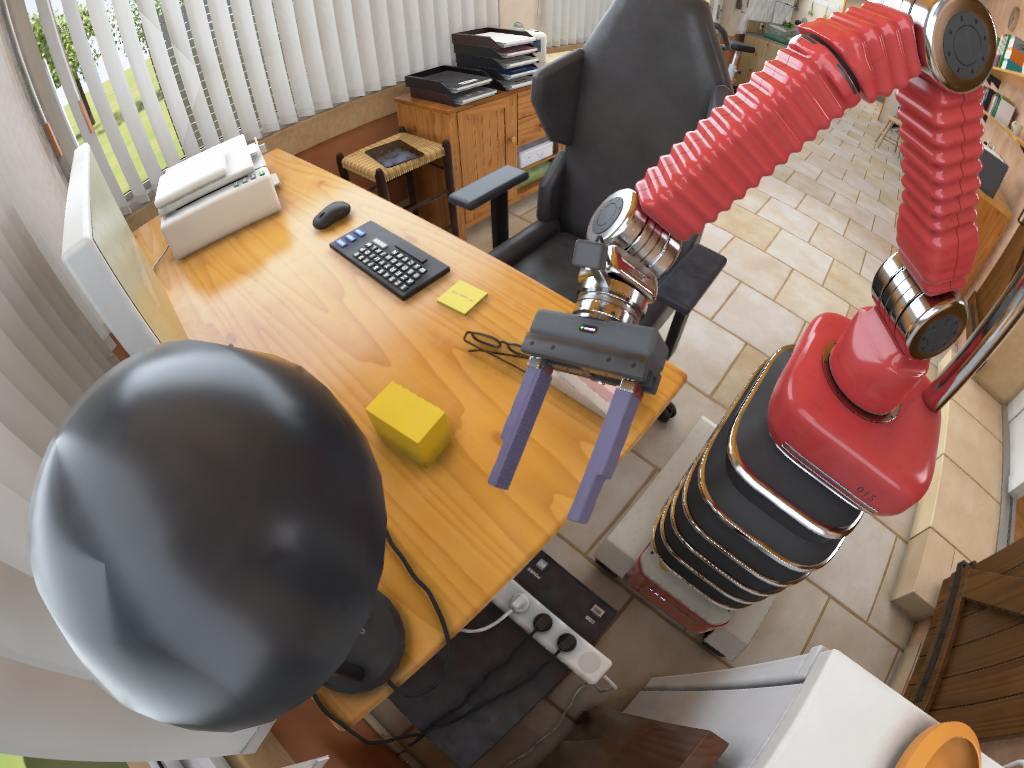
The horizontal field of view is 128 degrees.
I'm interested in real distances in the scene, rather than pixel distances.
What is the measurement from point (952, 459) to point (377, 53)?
303.7cm

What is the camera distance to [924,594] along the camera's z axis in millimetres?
958

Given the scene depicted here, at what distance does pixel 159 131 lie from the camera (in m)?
1.125

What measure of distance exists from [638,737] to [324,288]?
1014 mm

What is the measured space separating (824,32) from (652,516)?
3.831 ft

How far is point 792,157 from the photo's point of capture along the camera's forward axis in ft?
10.347

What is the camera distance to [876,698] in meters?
0.316

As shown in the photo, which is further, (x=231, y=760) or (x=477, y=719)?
(x=477, y=719)

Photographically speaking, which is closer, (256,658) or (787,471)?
(256,658)

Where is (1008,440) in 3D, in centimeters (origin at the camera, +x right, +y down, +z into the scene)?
(240.9, 27.4, 125.4)

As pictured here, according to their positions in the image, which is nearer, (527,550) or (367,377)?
(527,550)

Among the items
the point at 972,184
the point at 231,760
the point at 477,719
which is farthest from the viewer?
the point at 477,719

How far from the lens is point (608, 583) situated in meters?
1.223

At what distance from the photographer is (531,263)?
1322mm

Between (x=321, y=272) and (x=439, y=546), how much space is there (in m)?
0.666

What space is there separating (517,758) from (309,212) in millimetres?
1562

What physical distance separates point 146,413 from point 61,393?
56.3 centimetres

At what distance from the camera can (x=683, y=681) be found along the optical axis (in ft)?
2.532

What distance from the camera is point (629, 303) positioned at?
0.402 m

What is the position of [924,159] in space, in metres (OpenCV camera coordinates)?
(0.435, -0.237, 0.299)

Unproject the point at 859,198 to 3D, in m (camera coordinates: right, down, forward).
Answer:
(2.885, -1.540, 2.803)

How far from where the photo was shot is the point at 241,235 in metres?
1.054

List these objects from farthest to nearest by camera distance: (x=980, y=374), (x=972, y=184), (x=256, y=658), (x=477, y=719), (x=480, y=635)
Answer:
(x=980, y=374) > (x=480, y=635) > (x=477, y=719) > (x=972, y=184) > (x=256, y=658)
